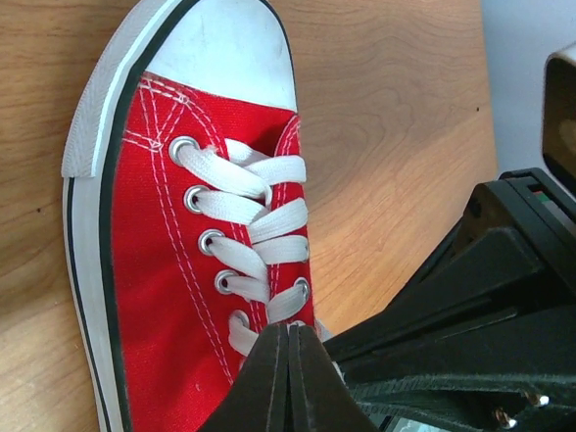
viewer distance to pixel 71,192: 12 cm
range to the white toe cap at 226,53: 13 cm
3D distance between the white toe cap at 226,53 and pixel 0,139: 8 cm
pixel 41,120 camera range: 13 cm
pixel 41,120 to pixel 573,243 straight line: 17 cm
